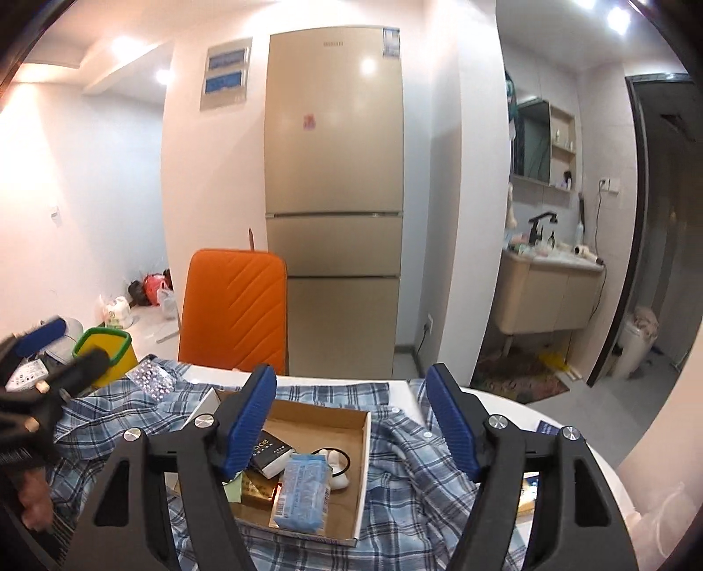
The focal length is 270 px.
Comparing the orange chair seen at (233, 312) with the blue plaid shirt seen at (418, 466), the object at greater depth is the orange chair.
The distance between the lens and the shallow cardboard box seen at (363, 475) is 24.8cm.
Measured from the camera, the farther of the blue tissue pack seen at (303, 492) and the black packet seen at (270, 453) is the black packet.
